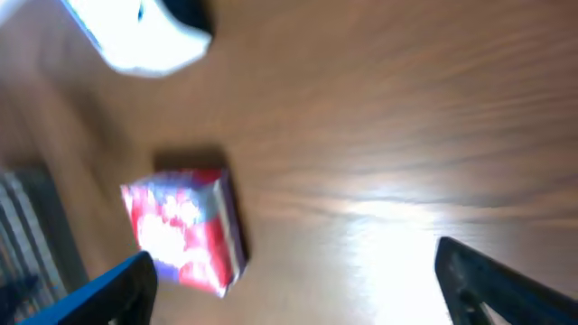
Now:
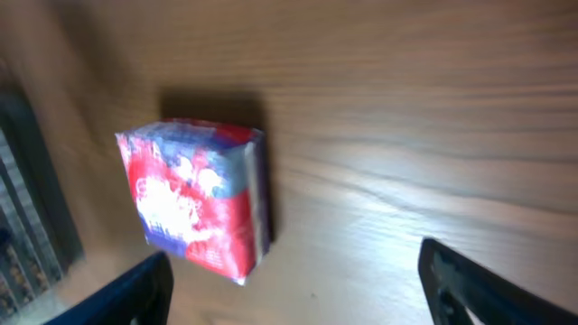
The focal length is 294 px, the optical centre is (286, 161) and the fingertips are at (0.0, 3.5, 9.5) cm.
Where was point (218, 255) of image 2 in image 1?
[201, 270]
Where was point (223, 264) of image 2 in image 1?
[206, 277]
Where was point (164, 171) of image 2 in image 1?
[157, 208]
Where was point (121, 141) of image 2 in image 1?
[124, 190]
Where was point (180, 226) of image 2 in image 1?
[172, 250]
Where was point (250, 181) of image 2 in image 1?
[220, 209]
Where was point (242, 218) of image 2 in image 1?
[217, 238]
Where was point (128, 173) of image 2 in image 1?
[131, 215]
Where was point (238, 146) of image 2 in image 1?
[209, 183]
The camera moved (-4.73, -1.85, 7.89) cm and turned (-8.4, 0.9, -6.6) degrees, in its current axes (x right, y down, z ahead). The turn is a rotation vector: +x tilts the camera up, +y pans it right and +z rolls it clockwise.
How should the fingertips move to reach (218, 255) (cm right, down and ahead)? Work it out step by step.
Match in image 1: (201, 270)
Lens distortion: small
With the camera's turn undone = (201, 270) rotated by (8.4, -0.9, 6.6) degrees = (190, 213)
Disparity in y = 213 - 255 = -42 px
Pixels from centre = 213 - 161 = 52 px
Depth = (focal length · move down - pixels from centre · move ahead) / disparity = (294 · (-1.85) - 52 · 7.89) / (-42) = (-543.9 - 410.28) / (-42) = -954.18 / (-42) = 22.7 cm
Right of the camera = (x - centre x) · depth / focal length = (218 - 286) · 22.7 / 294 = -5.3 cm
Down from the camera = (y - centre y) · depth / focal length = (255 - 161) · 22.7 / 294 = 7.3 cm
From the fingertips = (right, down, depth) - fingertips = (-5.3, 7.3, 22.7) - (0.0, 3.5, 9.5) = (-5.3, 3.8, 13.2) cm
Between the fingers? no
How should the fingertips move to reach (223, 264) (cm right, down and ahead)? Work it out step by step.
Match in image 1: (206, 277)
Lens distortion: small
With the camera's turn undone = (206, 277) rotated by (8.4, -0.9, 6.6) degrees = (195, 220)
Disparity in y = 220 - 264 = -44 px
Pixels from centre = 220 - 161 = 59 px
Depth = (focal length · move down - pixels from centre · move ahead) / disparity = (294 · (-1.85) - 59 · 7.89) / (-44) = (-543.9 - 465.51) / (-44) = -1009.41 / (-44) = 22.9 cm
Right of the camera = (x - centre x) · depth / focal length = (223 - 286) · 22.9 / 294 = -4.9 cm
Down from the camera = (y - centre y) · depth / focal length = (264 - 161) · 22.9 / 294 = 8.0 cm
From the fingertips = (right, down, depth) - fingertips = (-4.9, 8.0, 22.9) - (0.0, 3.5, 9.5) = (-4.9, 4.5, 13.4) cm
Between the fingers? no
